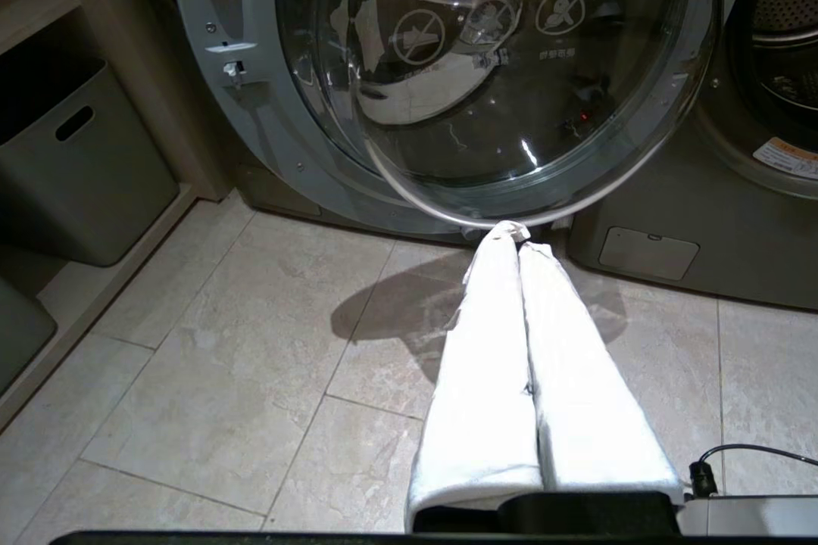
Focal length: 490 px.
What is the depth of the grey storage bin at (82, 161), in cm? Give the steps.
Real size ≈ 37.7 cm
Opposite edges: (82, 58), (82, 261)
Size in the image = 261 - 58 = 203 px
Distance = focal length × real size / size in the image = 490 × 37.7 / 203 = 91.0 cm
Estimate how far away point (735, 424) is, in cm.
85.5
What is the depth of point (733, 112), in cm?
70.4
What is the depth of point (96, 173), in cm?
89.0
